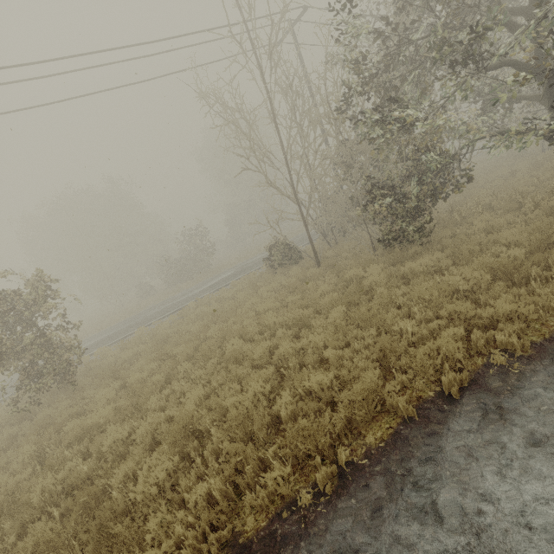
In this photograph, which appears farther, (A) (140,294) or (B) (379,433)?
(A) (140,294)

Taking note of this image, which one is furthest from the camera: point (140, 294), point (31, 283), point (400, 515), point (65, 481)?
point (140, 294)

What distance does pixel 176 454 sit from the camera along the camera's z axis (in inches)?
199

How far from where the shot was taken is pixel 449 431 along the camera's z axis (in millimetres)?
3799

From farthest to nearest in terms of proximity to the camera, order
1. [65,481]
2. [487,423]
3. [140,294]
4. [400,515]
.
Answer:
[140,294]
[65,481]
[487,423]
[400,515]

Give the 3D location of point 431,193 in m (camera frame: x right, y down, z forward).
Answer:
(5.23, -2.82, 9.37)

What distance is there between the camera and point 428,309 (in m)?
5.97

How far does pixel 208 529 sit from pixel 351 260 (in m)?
10.1

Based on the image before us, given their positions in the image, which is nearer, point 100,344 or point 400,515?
point 400,515

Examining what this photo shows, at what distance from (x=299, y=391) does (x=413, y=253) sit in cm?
682

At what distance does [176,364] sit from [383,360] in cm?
652

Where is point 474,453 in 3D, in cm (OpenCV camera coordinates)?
(246, 219, 344)

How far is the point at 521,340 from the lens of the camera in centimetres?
448

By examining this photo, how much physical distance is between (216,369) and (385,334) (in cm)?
449

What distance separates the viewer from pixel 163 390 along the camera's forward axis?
293 inches

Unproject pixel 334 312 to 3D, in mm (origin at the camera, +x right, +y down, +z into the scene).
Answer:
(1640, 999, 7891)

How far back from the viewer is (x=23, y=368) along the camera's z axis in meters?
9.02

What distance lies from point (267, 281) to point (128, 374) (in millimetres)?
7185

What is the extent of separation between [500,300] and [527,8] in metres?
9.31

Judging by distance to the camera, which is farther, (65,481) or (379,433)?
(65,481)

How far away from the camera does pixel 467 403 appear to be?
4055 mm

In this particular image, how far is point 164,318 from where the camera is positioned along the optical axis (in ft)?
57.0

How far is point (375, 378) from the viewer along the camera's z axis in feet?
15.7
